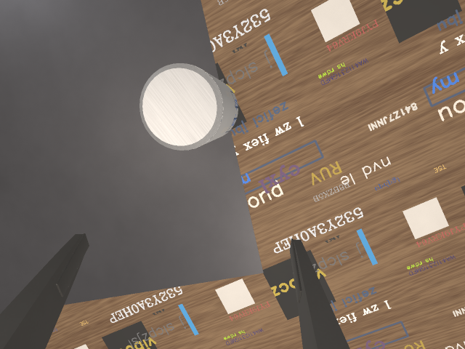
[request] How much lateral travel brings the tool tip in line with the can located at (187, 107)?
[reply] 0.7 inches to the left.
[request] How much lateral travel brings the tool tip in line with point (423, 40)?
[reply] 8.1 inches to the right.
[request] How much lateral travel brings the tool tip in line with point (9, 22)?
[reply] 9.5 inches to the left.
[request] How much lateral travel brings the tool tip in line with point (451, 47)?
[reply] 9.2 inches to the right.
